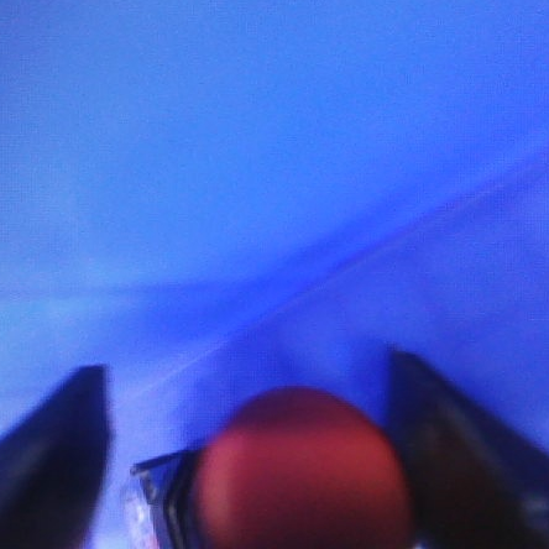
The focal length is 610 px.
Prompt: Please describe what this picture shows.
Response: The picture shows a blurred, rounded red object near dark gripper fingers, with a small dark-edged object beside it and a smooth blue surface behind.

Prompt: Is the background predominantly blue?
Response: Yes, the background is predominantly blue.

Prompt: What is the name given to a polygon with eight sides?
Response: An octagon

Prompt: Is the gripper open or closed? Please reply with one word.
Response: Open

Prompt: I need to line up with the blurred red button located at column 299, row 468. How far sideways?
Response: right: 8 mm

